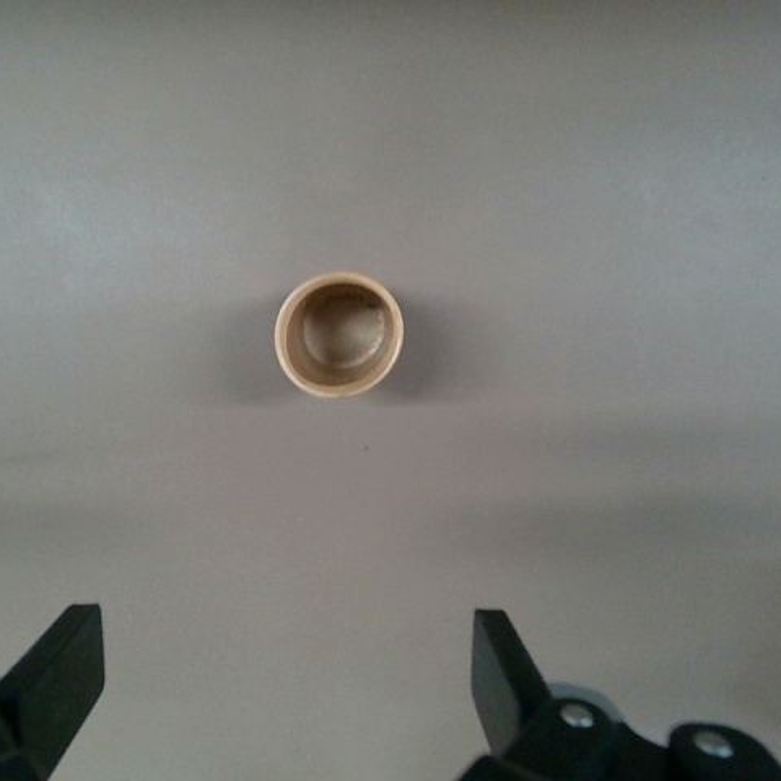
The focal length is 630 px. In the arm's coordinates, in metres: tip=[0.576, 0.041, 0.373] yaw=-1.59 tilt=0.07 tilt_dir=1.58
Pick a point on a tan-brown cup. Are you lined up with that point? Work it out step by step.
Tan-brown cup: at (340, 324)
Where the gripper would land: (348, 410)
Gap right in the picture ≈ -0.004 m
Gap up in the picture ≈ 0.073 m
Picture right, in the arm's axes = (cos(yaw), sin(yaw)) = (cos(-1.59), sin(-1.59)) = (-0.019, -1.000)
Picture up, in the arm's axes = (-sin(yaw), cos(yaw)) = (1.000, -0.019)
Move = gap right · picture right + gap up · picture up = -0.004 · (-0.019, -1.000) + 0.073 · (1.000, -0.019) = (0.073, 0.003) m
New position = tip + move = (0.576, 0.041) + (0.073, 0.003) = (0.649, 0.044) m
Distance to move = √(0.073² + 0.003²) = 0.073 m
Lined up (within 0.02 m)? 0.073 ≥ 0.02, so no
